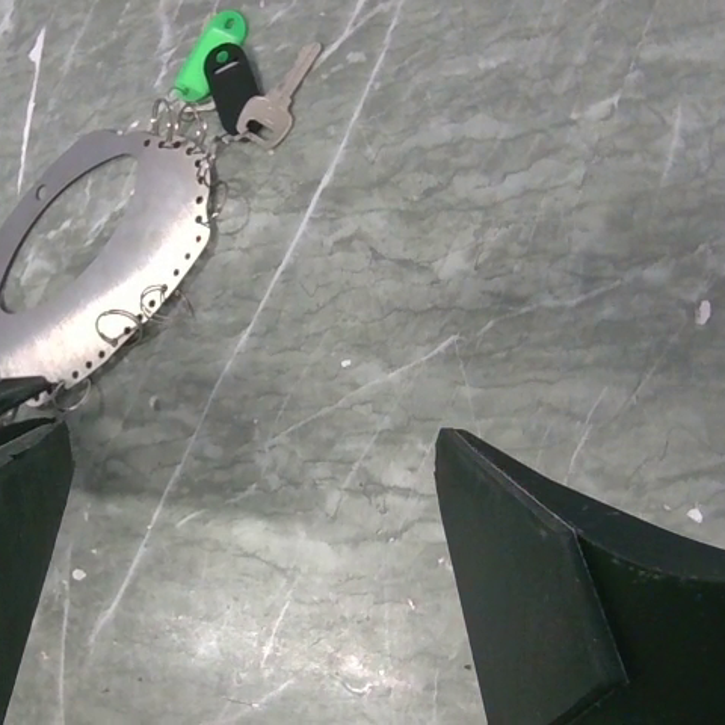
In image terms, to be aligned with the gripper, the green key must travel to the right.
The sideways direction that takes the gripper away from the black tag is right.
